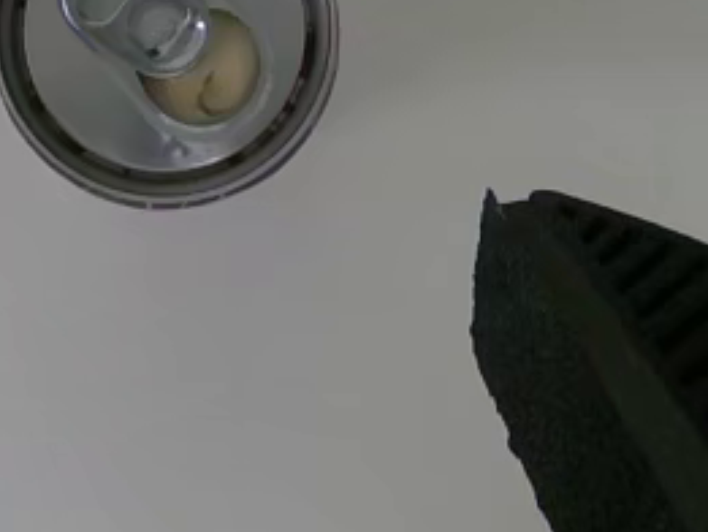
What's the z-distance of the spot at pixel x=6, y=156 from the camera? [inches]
11.9 inches
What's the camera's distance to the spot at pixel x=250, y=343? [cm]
32.0 centimetres
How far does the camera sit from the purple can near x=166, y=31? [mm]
273 millimetres
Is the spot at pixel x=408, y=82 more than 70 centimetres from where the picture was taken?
nope
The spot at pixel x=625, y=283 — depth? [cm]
10.3 centimetres
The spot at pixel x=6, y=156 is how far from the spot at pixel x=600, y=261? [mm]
236 millimetres
